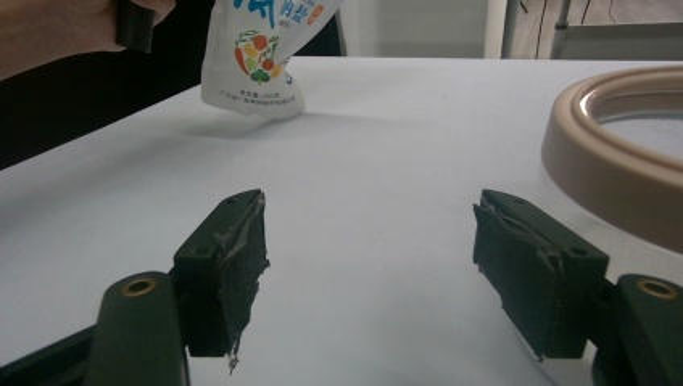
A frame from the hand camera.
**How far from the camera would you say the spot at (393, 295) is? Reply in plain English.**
The spot at (393, 295) sits about 167 mm away.

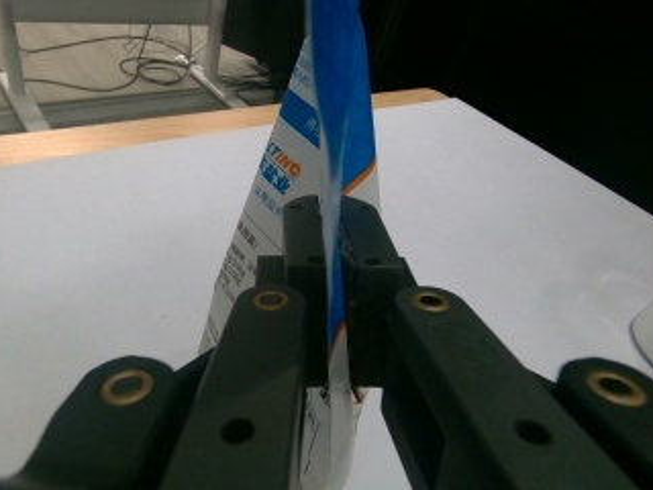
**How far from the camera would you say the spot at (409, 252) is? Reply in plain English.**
The spot at (409, 252) sits about 332 mm away.

